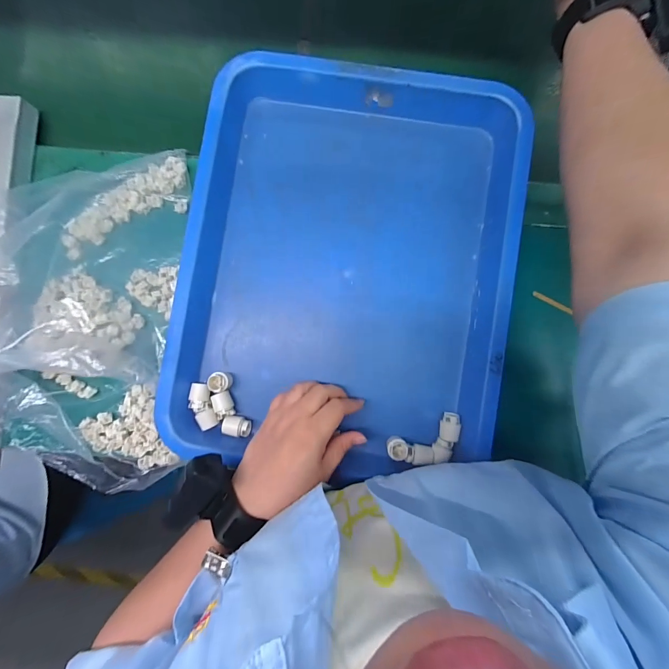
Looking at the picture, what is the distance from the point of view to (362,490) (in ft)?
0.93

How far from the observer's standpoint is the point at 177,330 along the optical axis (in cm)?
33.5

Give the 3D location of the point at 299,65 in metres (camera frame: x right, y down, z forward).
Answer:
(-0.038, -0.286, 0.345)

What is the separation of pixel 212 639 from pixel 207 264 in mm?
317

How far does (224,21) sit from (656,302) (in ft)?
1.82

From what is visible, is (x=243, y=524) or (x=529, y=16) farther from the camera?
(x=529, y=16)

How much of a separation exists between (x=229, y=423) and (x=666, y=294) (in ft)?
1.20

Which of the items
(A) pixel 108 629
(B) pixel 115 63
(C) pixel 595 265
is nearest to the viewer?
(C) pixel 595 265

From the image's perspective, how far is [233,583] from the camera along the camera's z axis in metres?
0.24

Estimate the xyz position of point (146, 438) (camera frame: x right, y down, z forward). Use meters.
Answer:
(-0.208, 0.115, 0.359)

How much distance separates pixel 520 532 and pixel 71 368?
0.36 meters

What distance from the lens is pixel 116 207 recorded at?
1.219 ft

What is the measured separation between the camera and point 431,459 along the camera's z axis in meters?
0.34

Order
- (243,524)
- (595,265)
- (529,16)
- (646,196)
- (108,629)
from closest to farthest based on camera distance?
(646,196) → (595,265) → (243,524) → (108,629) → (529,16)

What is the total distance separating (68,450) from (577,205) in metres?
0.55

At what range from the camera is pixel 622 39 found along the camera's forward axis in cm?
25.0

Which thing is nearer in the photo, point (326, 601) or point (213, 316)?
point (326, 601)

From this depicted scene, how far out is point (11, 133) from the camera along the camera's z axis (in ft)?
1.19

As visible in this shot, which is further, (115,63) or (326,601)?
(115,63)

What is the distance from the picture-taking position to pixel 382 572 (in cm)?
22.3

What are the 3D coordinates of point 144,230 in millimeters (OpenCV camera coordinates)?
(-221, -121, 377)

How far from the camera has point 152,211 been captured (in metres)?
0.38

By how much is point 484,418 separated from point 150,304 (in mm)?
381
